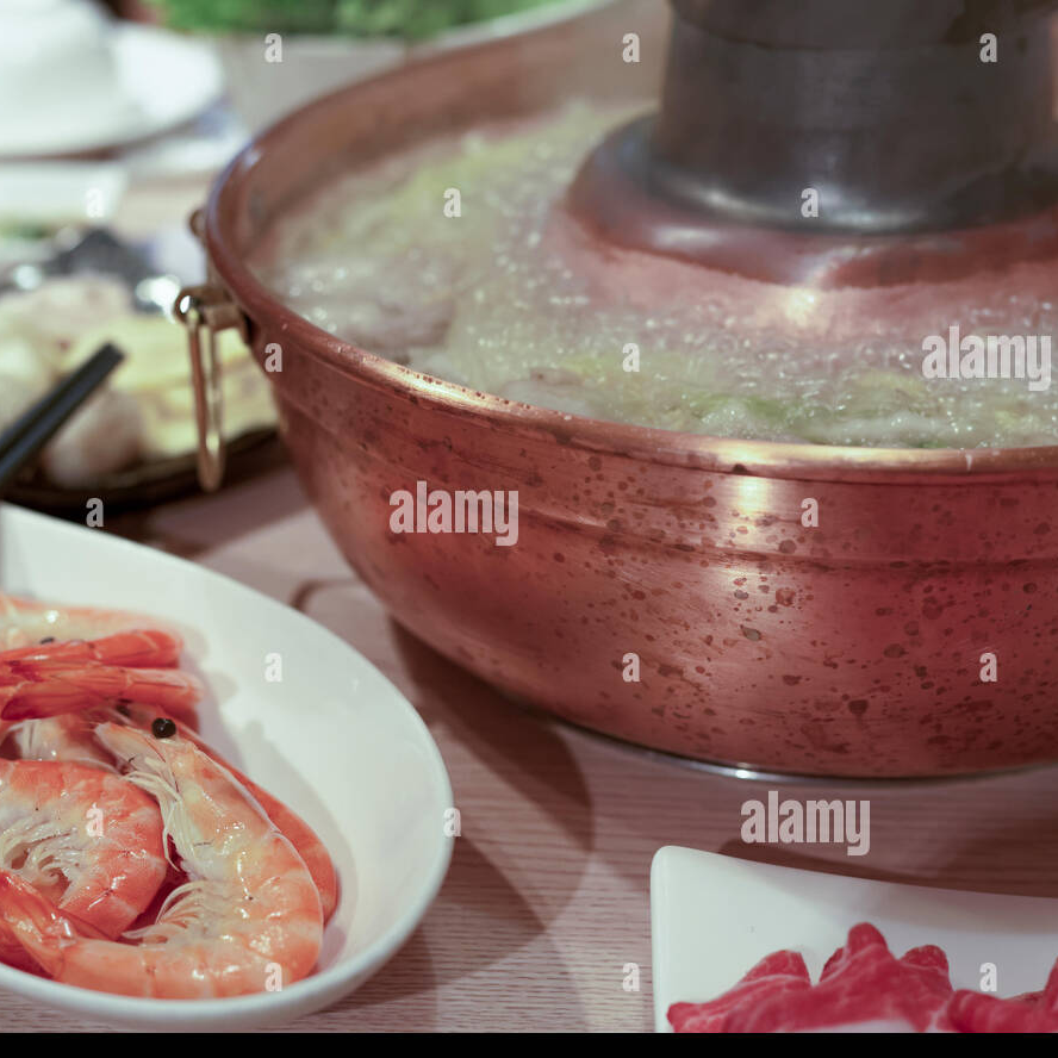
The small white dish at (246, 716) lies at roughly 48.4 cm from the camera.
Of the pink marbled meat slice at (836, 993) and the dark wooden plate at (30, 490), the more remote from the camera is the dark wooden plate.
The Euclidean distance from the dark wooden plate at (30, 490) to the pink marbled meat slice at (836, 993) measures 27.7 cm.
